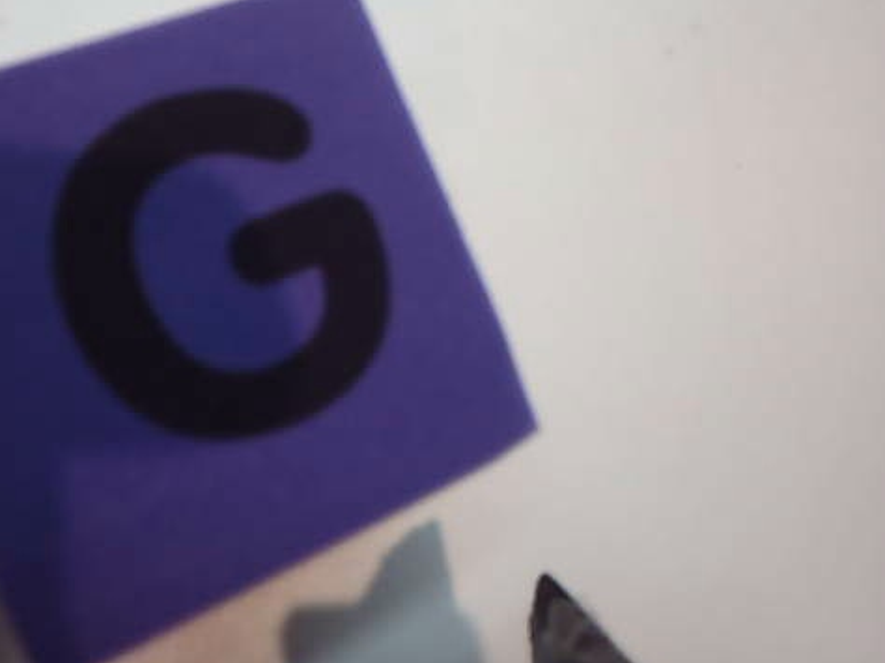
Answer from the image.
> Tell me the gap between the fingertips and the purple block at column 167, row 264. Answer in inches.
1.7in.
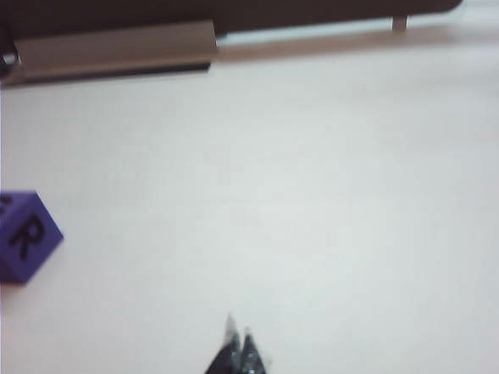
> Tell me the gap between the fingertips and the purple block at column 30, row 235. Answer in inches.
10.0in.
